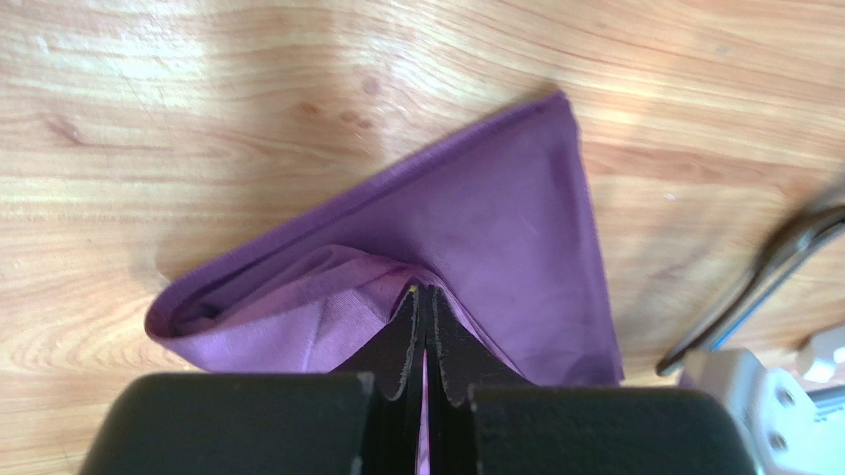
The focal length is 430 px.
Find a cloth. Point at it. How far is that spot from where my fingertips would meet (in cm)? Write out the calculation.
Where the fingertips would meet: pixel (426, 296), depth ≈ 14.9 cm
Cloth: pixel (467, 221), depth ≈ 16.7 cm
Forward = object depth - fingertip depth = 16.7 - 14.9 = 1.8 cm
Right of the fingertips ≈ 1.6 cm
Down from the fingertips ≈ -2.7 cm
Distance = √(forward² + right² + down²) = √(1.8² + 1.6² + (-2.7)²) = 3.6 cm
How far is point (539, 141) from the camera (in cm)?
15.0
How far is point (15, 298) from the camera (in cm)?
13.3
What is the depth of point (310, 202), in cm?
14.2
